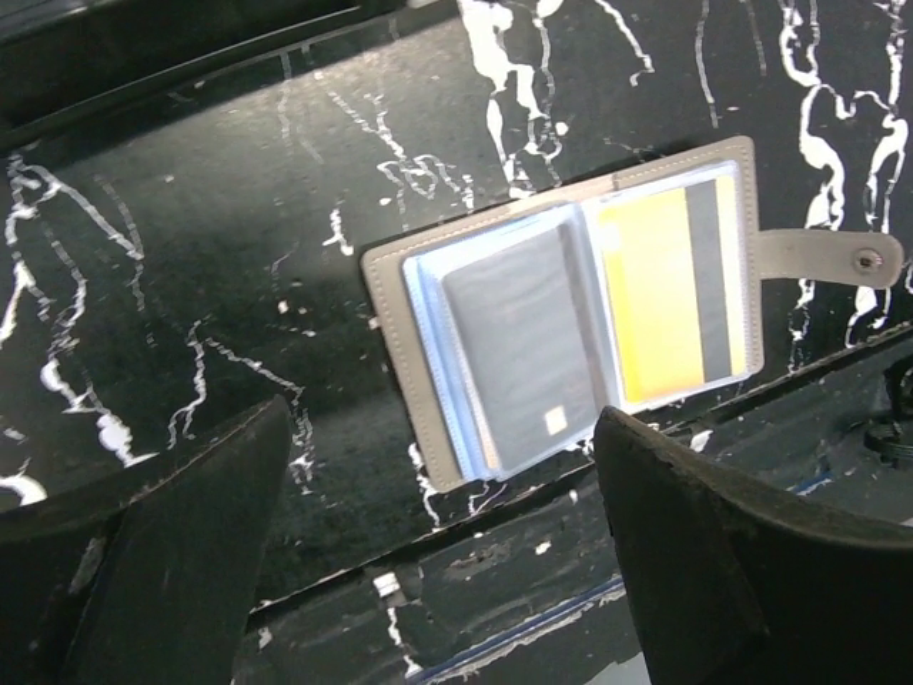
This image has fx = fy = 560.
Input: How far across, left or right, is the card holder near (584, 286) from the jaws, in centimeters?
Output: 5.4 centimeters right, roughly.
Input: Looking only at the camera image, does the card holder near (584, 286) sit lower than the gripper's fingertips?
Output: No.
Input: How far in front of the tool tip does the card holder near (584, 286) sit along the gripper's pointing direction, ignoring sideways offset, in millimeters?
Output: That'd be 74 millimeters.
